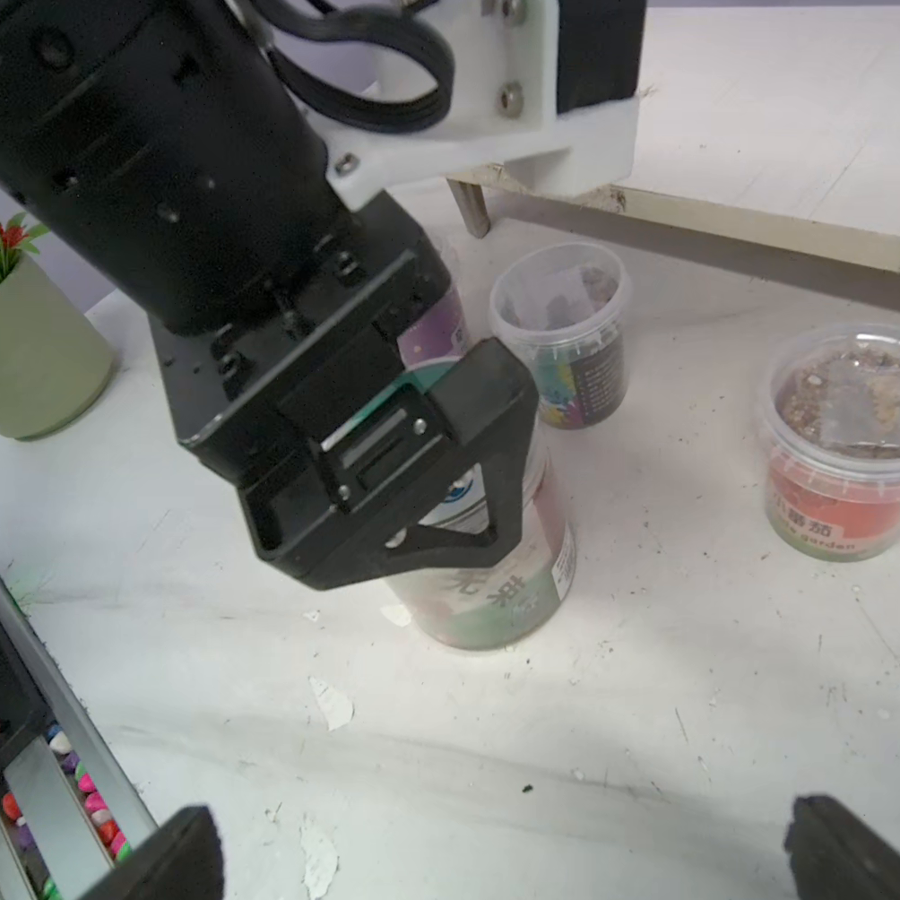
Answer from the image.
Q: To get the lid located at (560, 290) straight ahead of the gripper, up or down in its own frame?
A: up
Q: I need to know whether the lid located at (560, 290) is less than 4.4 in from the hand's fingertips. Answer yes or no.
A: no
